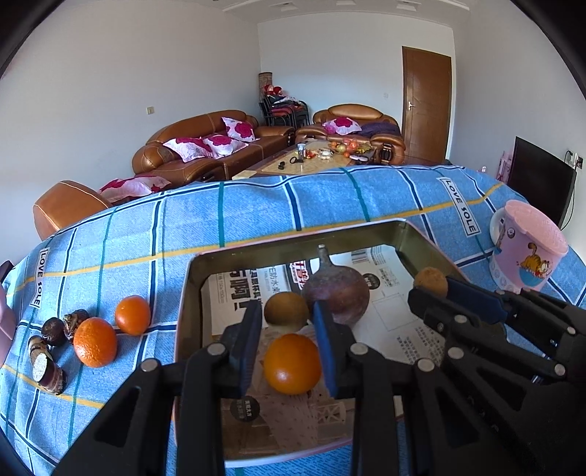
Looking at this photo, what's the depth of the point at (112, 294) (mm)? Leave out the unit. 188
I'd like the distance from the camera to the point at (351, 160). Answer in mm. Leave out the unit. 1545
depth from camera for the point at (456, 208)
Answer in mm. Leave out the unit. 233
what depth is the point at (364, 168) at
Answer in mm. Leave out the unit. 267
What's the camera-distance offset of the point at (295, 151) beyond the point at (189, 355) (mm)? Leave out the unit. 1643
